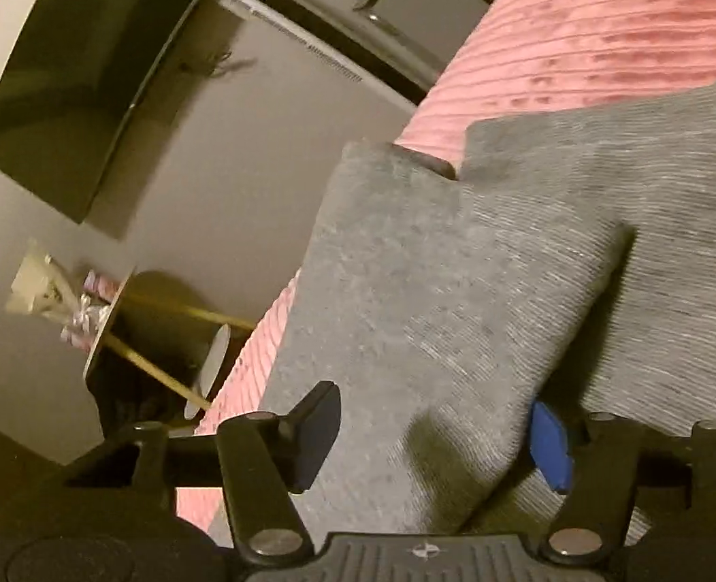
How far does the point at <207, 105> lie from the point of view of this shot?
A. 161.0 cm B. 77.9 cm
A. 161.0 cm
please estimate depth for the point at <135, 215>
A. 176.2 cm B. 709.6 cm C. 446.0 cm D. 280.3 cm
A. 176.2 cm
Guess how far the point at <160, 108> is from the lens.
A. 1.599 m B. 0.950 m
A. 1.599 m
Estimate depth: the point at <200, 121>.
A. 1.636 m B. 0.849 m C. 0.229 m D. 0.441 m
A. 1.636 m
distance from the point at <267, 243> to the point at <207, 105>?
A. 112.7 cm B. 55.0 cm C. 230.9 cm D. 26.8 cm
B. 55.0 cm
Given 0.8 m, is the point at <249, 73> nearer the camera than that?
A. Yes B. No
B. No
